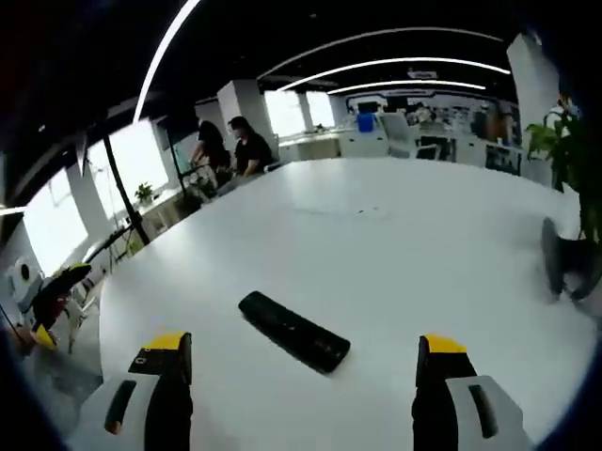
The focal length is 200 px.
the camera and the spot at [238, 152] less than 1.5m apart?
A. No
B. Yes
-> A
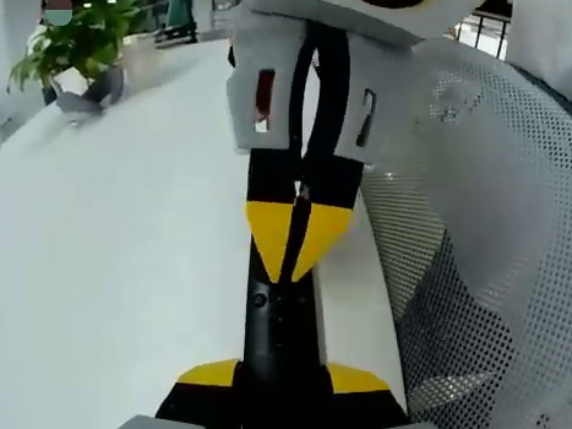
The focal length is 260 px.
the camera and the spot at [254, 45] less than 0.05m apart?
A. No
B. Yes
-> A
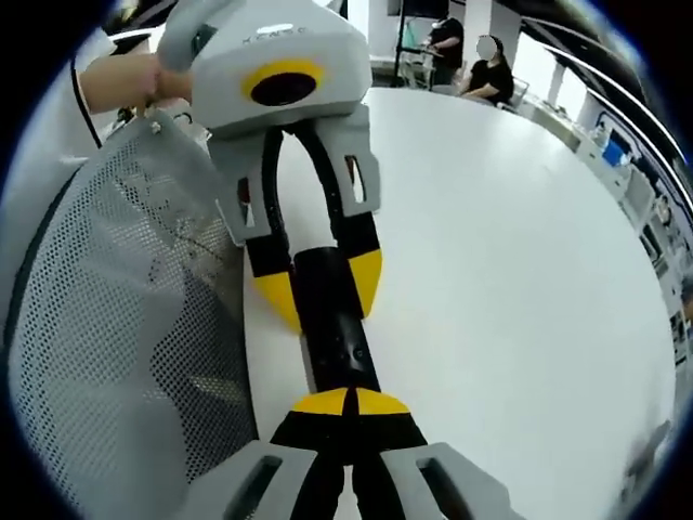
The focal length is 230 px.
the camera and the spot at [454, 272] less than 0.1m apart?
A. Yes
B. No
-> B
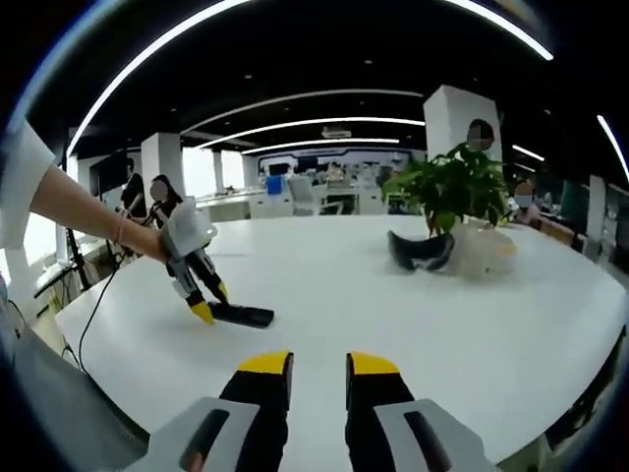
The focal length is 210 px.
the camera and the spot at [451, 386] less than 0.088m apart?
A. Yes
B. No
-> B
